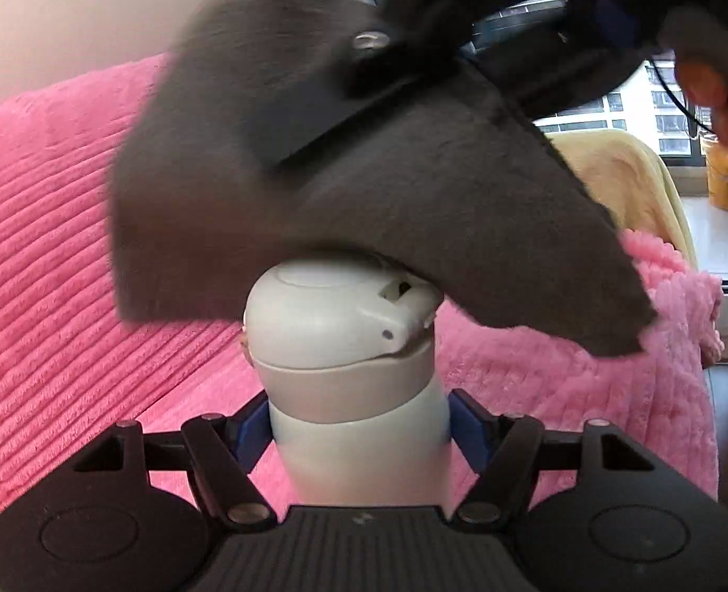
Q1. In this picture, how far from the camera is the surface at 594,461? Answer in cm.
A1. 7.2 centimeters.

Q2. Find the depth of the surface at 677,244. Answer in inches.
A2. 16.8 inches.

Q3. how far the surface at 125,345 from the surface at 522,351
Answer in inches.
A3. 16.6 inches.

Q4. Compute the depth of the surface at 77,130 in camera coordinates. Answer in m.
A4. 0.352 meters.

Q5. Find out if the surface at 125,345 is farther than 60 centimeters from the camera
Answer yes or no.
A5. No.

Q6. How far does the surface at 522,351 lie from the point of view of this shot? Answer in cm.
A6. 34.6 centimeters.

